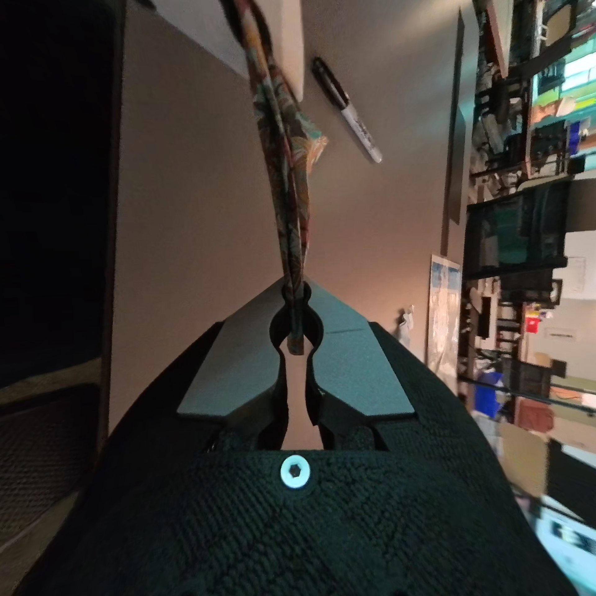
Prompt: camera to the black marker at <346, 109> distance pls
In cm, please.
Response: ~26.8 centimeters

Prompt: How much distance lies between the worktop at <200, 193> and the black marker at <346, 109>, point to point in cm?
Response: ~20.1 centimeters

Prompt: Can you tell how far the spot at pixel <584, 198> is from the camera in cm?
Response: ~140.9 centimeters

